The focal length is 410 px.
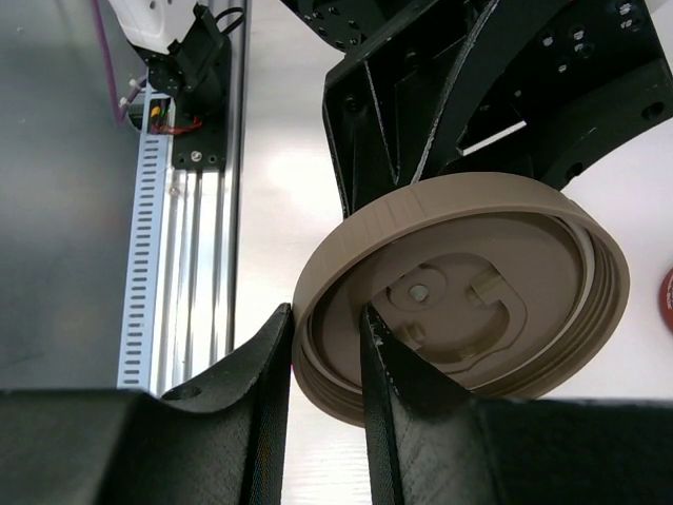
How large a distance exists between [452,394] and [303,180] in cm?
47.0

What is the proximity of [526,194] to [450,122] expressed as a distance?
0.034 metres

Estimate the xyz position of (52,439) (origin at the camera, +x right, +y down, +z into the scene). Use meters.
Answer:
(-0.022, 0.015, 0.032)

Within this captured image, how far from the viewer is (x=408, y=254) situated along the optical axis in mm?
131

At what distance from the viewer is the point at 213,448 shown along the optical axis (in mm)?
50

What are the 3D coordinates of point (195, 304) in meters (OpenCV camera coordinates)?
(-0.170, 0.062, 0.496)

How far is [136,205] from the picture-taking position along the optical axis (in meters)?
0.526

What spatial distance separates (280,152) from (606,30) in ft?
1.423

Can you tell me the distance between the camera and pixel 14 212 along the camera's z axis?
534 mm

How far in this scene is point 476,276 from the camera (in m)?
0.144

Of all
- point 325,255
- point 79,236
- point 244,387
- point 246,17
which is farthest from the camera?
point 246,17

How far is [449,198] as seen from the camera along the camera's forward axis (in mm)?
111

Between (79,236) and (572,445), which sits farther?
(79,236)

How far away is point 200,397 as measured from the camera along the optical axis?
0.231ft

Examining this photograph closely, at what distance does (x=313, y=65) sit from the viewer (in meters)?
0.562

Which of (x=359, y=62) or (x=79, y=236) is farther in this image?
(x=79, y=236)

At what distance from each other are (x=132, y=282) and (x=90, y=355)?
0.098m

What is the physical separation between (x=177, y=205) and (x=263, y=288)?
15.6 cm

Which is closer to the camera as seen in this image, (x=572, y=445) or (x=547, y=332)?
(x=572, y=445)

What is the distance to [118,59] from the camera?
57.9 centimetres

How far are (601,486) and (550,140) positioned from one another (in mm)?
159

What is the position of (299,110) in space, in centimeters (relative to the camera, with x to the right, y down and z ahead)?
(-4.9, -18.8, 54.7)

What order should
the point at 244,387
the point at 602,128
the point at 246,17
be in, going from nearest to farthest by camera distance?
the point at 244,387 → the point at 602,128 → the point at 246,17
